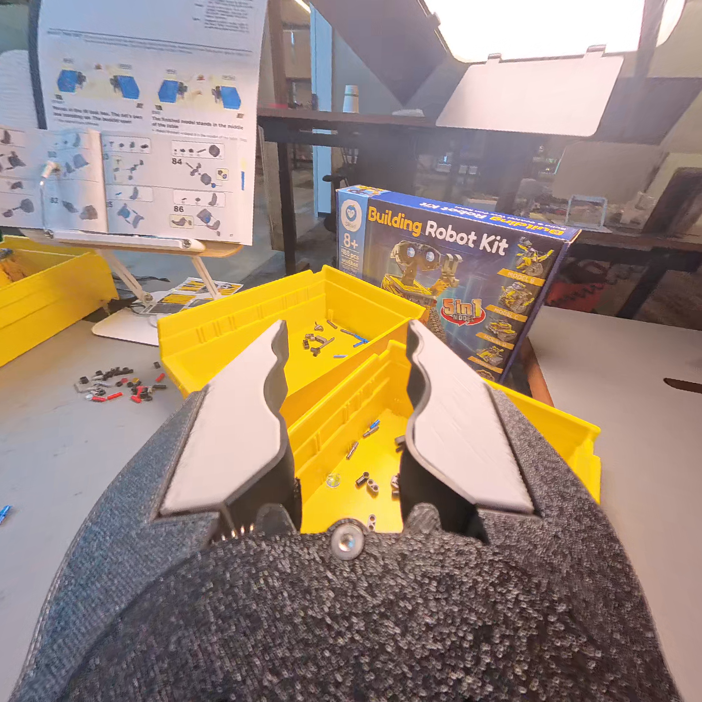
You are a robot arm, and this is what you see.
Between the kit box at (x=452, y=280) and the instruction booklet at (x=152, y=125), what's the distance?
a: 445 mm b: 682 mm

a

Let me know the depth of the instruction booklet at (x=152, y=125).
a: 808 mm b: 387 mm c: 1167 mm d: 559 mm

b

Using depth, how far is the spot at pixel (x=486, y=4) from the spot at pixel (x=265, y=41)?
a: 2327 mm b: 750 mm c: 1321 mm d: 4099 mm

a

Distance of the kit box at (x=452, y=280) from the lens?
a: 815 mm b: 389 mm

b

How far does the camera sit from the spot at pixel (x=589, y=265)?
a: 1616 mm b: 3103 mm

a

